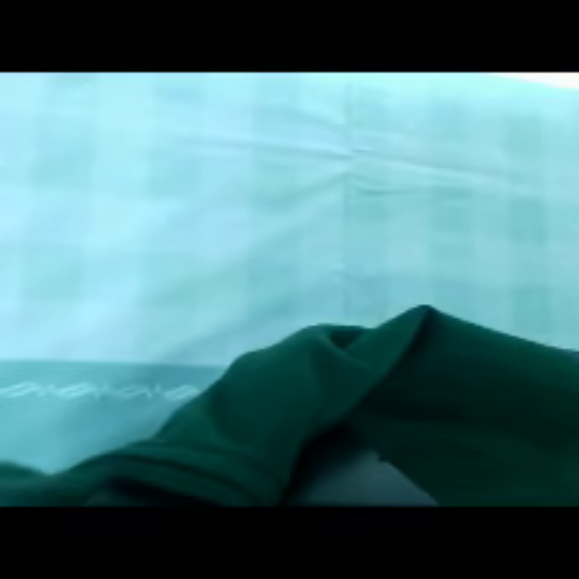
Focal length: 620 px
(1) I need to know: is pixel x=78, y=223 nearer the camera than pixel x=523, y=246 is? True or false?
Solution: True.
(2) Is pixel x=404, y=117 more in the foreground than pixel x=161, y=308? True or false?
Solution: False.
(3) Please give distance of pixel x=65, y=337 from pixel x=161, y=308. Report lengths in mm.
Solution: 67
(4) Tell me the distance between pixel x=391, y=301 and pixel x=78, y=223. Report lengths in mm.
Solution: 245
